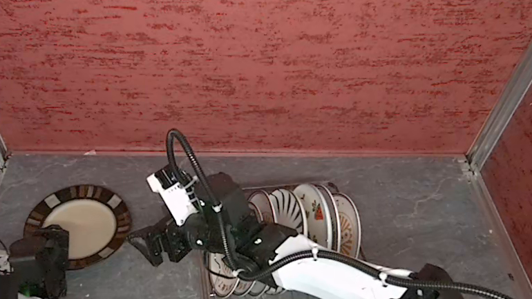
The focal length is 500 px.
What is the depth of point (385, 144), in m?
1.263
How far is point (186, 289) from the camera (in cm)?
100.1
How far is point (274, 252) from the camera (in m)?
0.659
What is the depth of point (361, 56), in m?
1.062
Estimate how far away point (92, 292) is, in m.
1.003
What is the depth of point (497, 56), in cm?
107.8
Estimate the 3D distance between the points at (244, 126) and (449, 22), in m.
0.486
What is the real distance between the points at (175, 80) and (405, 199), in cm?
59.9
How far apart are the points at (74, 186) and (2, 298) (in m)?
0.633
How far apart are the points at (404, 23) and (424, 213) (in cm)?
42.2
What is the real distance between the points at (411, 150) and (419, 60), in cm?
28.4
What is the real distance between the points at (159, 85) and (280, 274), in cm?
62.3
